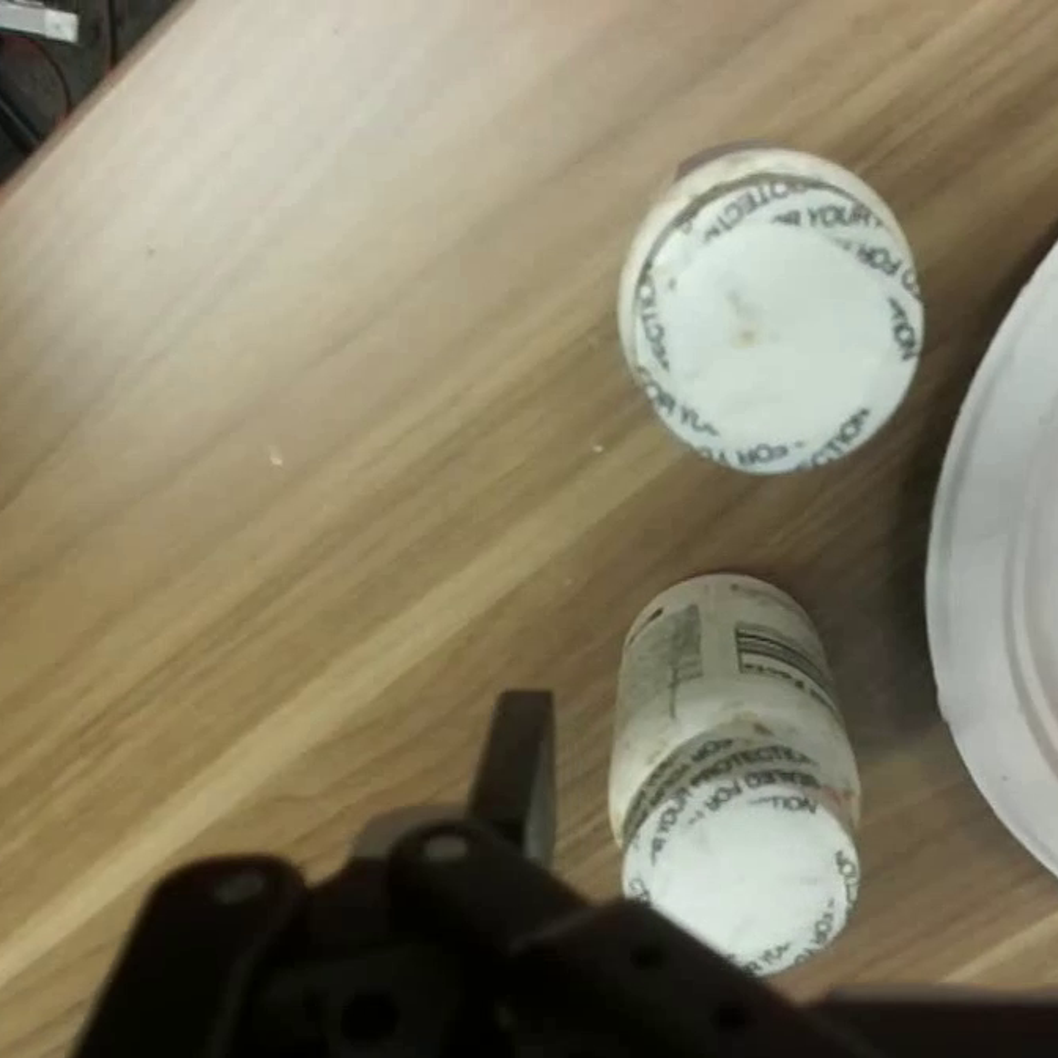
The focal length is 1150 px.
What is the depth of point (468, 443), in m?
0.249
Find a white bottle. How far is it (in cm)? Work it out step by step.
Pixel: (731, 765)
Edges: (611, 774), (857, 774)
Span in the image = 857 − 611 = 246 px
Real span ≈ 4.3 cm
Distance from the camera = focal length × real span ÷ span in the image = 1150 × 4.3 ÷ 246 = 20.1 cm
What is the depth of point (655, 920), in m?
0.096
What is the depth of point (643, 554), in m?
0.258
